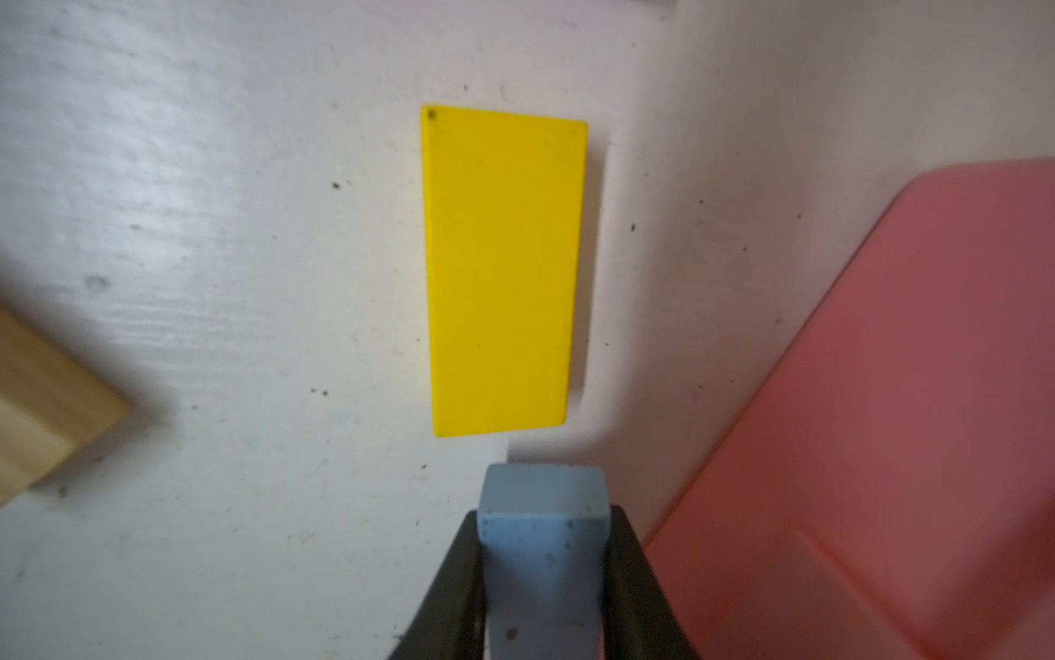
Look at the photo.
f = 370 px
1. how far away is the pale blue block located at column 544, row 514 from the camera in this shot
The camera is 8.0 centimetres from the pale blue block located at column 544, row 514.
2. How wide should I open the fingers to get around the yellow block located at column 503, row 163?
Roughly 3.1 centimetres.
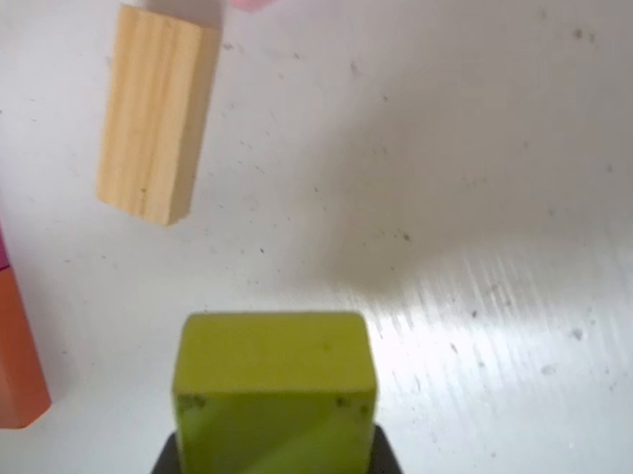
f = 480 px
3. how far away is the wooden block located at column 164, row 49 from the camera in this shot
The camera is 14.3 centimetres from the wooden block located at column 164, row 49.
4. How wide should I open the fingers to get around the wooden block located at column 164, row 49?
Roughly 3.1 centimetres.
